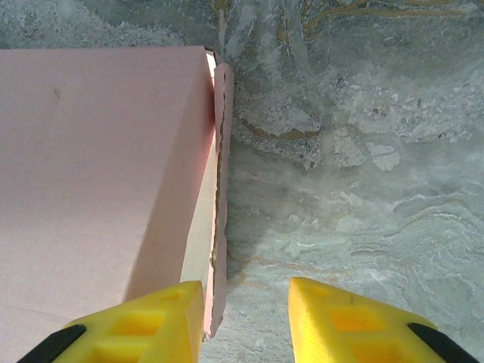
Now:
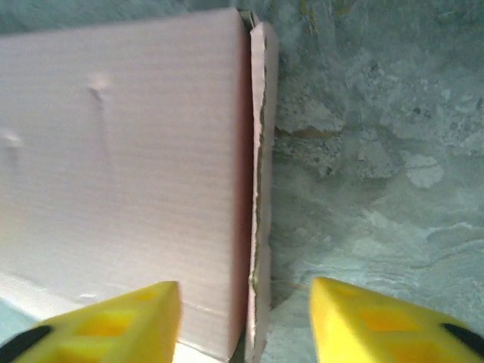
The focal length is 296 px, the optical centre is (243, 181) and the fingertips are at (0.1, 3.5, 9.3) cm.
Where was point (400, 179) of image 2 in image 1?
[368, 165]
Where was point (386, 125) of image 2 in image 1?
[353, 124]
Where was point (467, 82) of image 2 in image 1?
[409, 87]
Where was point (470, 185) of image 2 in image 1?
[419, 165]
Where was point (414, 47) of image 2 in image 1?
[368, 63]
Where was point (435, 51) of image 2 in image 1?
[384, 66]
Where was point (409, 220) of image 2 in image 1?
[379, 197]
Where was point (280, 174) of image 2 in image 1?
[272, 171]
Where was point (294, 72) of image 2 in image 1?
[277, 86]
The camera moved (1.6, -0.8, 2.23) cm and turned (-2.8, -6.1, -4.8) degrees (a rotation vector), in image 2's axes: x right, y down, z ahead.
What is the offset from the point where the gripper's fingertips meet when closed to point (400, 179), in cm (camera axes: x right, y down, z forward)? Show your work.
Same point in image 1: (368, 165)
Lens distortion: small
Corrected for the turn = (368, 165) rotated by (2.8, 6.1, 4.8) degrees = (409, 162)
Disparity in y = 162 - 179 = -17 px
Pixels from centre = 162 - 181 = -19 px
Depth = (focal length × move down - pixels from centre × move ahead) / disparity = (296 × (-0.8) - (-19) × 2.23) / (-17) = (-236.8 - (-42.37)) / (-17) = -194.43 / (-17) = 11.4 cm
Right of the camera = (x - centre x) × depth / focal length = (400 - 243) × 11.4 / 296 = 6.0 cm
Down from the camera = (y - centre y) × depth / focal length = (179 - 181) × 11.4 / 296 = -0.1 cm
Offset = (right, down, depth) - fingertips = (6.0, -0.1, 11.4) - (0.1, 3.5, 9.3) = (5.9, -3.6, 2.1) cm
Between the fingers? no
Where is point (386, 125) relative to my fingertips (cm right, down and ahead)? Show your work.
Same point in image 1: (353, 124)
Lens distortion: small
Corrected for the turn = (353, 124) rotated by (2.8, 6.1, 4.8) degrees = (397, 117)
Disparity in x = 397 - 386 = 11 px
Pixels from centre = 397 - 243 = 154 px
Depth = (focal length × move right - pixels from centre × move ahead) / disparity = (296 × 1.6 - 154 × 2.23) / 11 = (473.6 - 343.42) / 11 = 130.18 / 11 = 11.8 cm
Right of the camera = (x - centre x) × depth / focal length = (386 - 243) × 11.8 / 296 = 5.7 cm
Down from the camera = (y - centre y) × depth / focal length = (125 - 181) × 11.8 / 296 = -2.2 cm
Offset = (right, down, depth) - fingertips = (5.7, -2.2, 11.8) - (0.1, 3.5, 9.3) = (5.6, -5.7, 2.5) cm
Between the fingers? no
